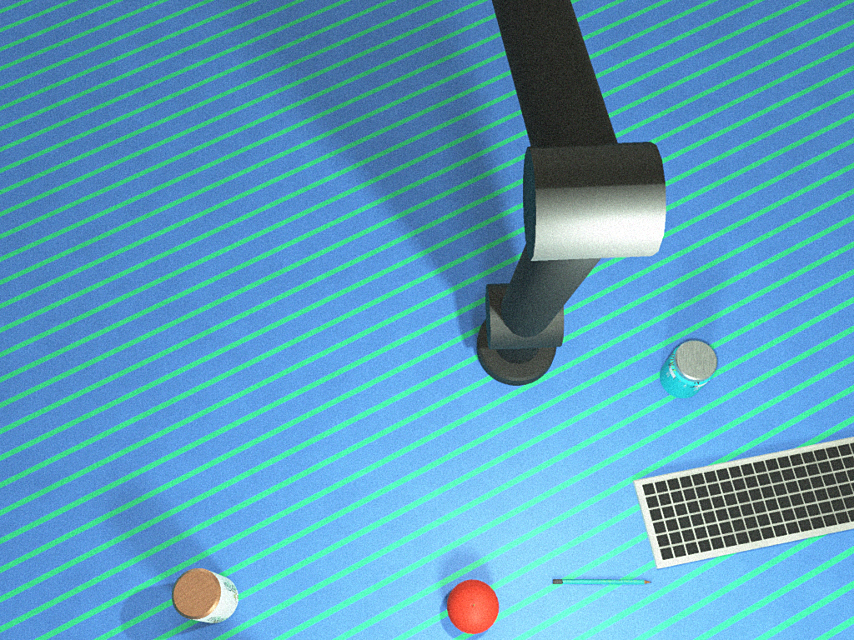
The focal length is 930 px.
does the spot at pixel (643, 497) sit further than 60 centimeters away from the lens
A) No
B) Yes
B
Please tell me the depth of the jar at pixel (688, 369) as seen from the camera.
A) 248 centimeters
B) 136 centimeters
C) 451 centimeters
B
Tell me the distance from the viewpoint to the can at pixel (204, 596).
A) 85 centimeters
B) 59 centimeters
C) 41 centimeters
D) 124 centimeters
D
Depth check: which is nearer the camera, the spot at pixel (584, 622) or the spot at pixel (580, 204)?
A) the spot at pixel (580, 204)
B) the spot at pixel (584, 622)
A
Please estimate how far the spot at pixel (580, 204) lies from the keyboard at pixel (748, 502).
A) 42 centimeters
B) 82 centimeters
B
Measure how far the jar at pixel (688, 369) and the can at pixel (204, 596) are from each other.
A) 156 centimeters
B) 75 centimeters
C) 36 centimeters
B
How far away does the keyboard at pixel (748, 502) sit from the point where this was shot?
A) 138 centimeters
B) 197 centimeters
A
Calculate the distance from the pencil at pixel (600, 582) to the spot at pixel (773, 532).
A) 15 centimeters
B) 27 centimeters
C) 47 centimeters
B
